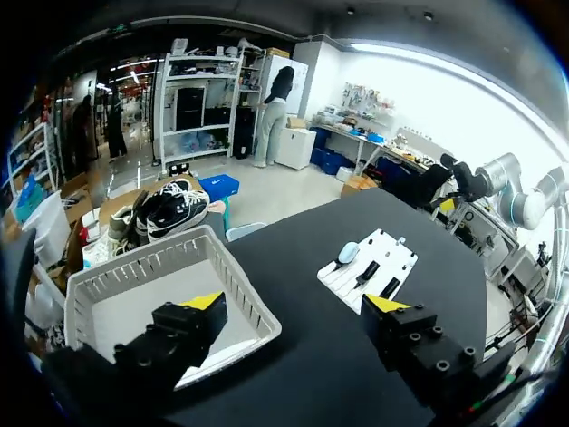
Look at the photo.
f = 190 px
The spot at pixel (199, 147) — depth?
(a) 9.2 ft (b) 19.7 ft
(a)
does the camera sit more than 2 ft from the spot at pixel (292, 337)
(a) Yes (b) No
(b)
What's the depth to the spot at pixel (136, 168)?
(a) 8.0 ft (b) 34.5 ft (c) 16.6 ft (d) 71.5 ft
(a)
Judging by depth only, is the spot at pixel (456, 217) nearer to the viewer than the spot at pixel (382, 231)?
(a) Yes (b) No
(b)
